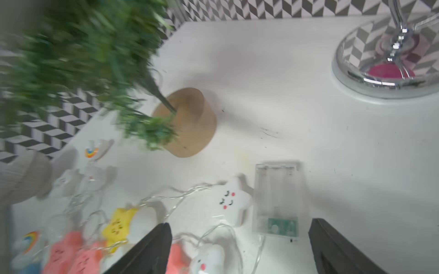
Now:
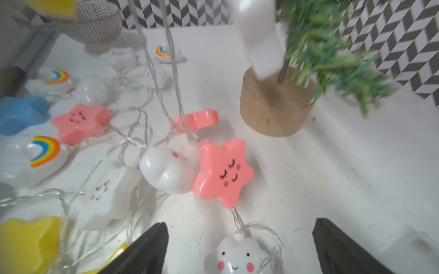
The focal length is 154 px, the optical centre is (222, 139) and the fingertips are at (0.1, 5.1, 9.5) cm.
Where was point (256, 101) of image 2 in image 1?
[171, 142]
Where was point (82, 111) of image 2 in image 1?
[57, 248]
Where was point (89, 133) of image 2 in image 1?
[72, 258]
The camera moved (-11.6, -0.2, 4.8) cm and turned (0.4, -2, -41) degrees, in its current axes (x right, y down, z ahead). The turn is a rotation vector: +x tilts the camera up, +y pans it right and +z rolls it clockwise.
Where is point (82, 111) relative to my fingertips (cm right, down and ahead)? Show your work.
Same point in image 1: (57, 248)
Lens distortion: small, but non-square pixels can throw off triangulation
Estimated depth ≈ 21.0 cm
Right of the camera ≈ -19.2 cm
Down from the camera ≈ -3.6 cm
From the fingertips = (right, down, depth) − fingertips = (-19.2, -3.6, 21.0) − (0.1, 5.1, 9.5) = (-19.3, -8.7, 11.5) cm
Between the fingers? no
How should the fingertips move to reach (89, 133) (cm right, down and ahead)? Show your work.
Same point in image 1: (72, 258)
Lens distortion: small, but non-square pixels can throw off triangulation
Estimated depth ≈ 20.0 cm
Right of the camera = (x − centre x) × depth / focal length = (89 − 222) × 20.0 / 154 = -17.3 cm
Down from the camera = (y − centre y) × depth / focal length = (133 − 139) × 20.0 / 154 = -0.8 cm
From the fingertips = (right, down, depth) − fingertips = (-17.3, -0.8, 20.0) − (0.1, 5.1, 9.5) = (-17.4, -5.9, 10.5) cm
Between the fingers? no
